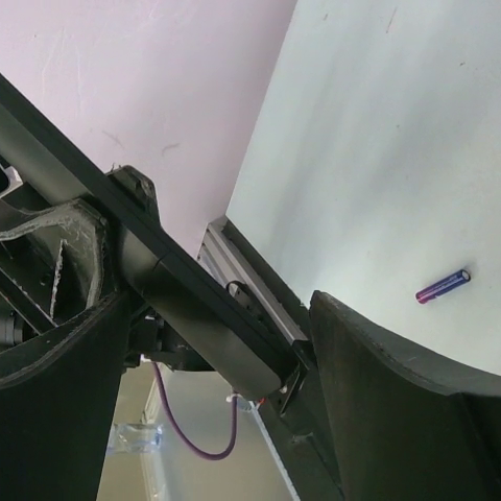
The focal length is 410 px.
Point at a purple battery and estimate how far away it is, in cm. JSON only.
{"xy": [458, 279], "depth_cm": 29.8}
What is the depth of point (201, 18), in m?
0.634
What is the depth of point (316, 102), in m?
0.527
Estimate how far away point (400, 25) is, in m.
0.409
